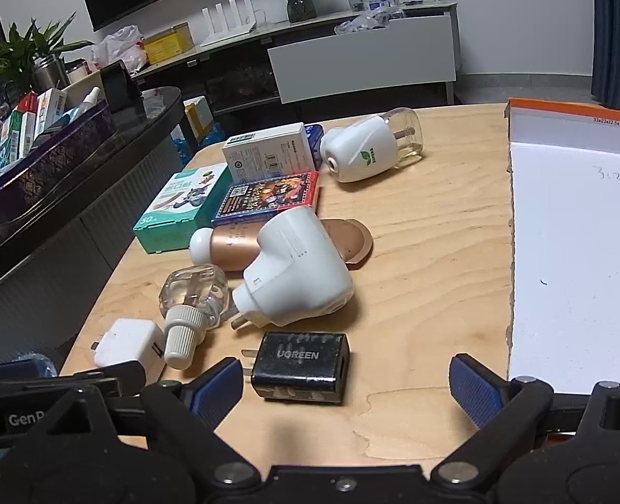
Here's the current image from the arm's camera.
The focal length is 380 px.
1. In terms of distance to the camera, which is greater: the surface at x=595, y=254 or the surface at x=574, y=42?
The surface at x=574, y=42 sits farther back.
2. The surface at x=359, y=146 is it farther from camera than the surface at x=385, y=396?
yes
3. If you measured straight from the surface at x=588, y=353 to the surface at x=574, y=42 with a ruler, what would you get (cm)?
I get 181 cm.
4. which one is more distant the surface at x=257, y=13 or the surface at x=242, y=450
the surface at x=257, y=13
